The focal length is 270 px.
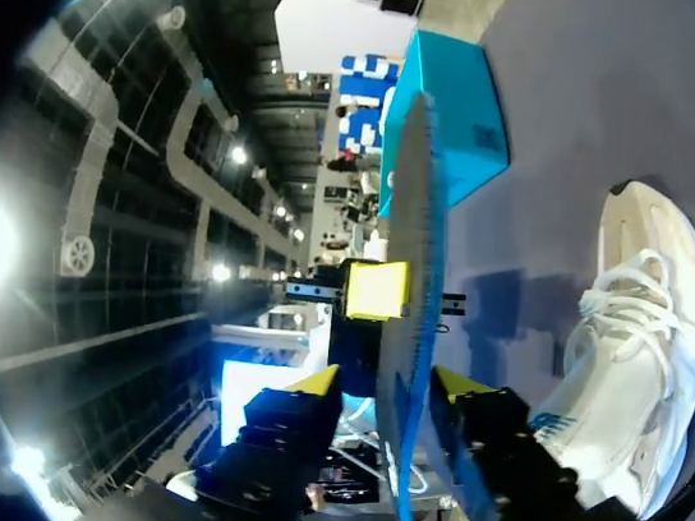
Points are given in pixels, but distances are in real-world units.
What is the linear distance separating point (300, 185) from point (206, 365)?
5708 millimetres

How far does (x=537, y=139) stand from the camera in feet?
0.86

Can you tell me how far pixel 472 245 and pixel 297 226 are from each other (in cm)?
749.7

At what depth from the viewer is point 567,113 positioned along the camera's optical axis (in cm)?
19.8

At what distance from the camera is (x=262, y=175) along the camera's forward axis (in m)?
7.44

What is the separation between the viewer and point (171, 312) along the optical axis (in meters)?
5.00

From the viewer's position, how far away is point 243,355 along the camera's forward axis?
6349 millimetres

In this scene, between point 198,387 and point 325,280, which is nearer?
point 325,280

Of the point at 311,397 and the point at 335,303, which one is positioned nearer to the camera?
the point at 311,397

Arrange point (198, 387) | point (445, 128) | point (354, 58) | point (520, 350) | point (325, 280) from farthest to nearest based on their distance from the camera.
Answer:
point (198, 387) > point (354, 58) > point (445, 128) > point (520, 350) > point (325, 280)

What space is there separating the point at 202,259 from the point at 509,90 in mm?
6847

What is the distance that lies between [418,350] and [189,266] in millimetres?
6640

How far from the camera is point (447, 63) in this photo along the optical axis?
349mm

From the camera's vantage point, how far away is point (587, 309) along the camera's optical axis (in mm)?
107

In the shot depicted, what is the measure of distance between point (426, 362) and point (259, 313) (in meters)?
7.58

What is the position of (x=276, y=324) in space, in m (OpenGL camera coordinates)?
(-1.897, -1.666, -6.778)

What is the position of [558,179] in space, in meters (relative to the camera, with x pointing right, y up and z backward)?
(0.241, 0.099, -0.232)

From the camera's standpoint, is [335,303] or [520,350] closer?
[335,303]

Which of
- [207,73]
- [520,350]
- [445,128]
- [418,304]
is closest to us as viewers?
[418,304]

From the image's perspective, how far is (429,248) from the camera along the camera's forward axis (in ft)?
0.23

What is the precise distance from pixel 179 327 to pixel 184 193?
9.769 feet

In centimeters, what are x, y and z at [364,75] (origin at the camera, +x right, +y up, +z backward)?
(14.1, 255.1, -308.4)

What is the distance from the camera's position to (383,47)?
3851 millimetres
